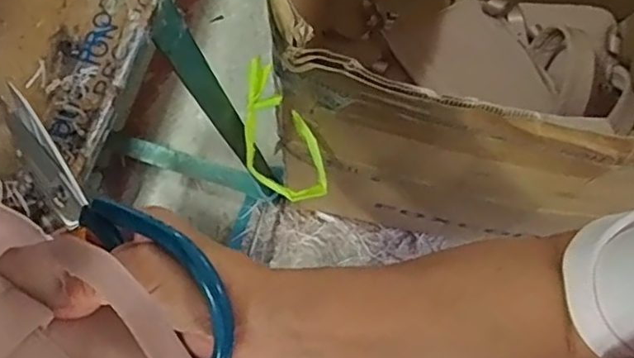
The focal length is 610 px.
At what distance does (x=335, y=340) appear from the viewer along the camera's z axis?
1.037ft

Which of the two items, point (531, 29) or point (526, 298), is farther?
point (531, 29)

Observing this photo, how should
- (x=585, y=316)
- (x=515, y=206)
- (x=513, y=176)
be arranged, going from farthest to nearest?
(x=515, y=206)
(x=513, y=176)
(x=585, y=316)

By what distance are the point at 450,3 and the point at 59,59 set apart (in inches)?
38.33

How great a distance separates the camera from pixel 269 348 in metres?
0.298

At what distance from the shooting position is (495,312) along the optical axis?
331mm

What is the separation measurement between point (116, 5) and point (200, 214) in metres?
0.754

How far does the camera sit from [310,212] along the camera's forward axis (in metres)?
1.107

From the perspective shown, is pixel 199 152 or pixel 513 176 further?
pixel 199 152

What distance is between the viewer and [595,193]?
0.652 metres

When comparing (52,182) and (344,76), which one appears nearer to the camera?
(52,182)

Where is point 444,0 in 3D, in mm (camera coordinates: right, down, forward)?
(245, -345, 1167)

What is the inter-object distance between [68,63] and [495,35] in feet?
3.029

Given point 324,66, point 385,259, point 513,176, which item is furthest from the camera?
point 385,259

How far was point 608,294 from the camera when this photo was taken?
0.319m

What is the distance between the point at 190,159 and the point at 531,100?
61.5 centimetres

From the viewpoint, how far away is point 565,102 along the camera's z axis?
1.046m

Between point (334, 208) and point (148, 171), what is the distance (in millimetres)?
352

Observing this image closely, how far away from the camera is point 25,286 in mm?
272

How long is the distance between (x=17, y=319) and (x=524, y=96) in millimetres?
1001

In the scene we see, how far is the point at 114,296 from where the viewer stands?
248 millimetres

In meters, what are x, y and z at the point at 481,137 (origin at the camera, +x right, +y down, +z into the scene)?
(0.153, -0.039, 0.576)

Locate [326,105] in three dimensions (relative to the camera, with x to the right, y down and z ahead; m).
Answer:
(0.009, -0.076, 0.622)
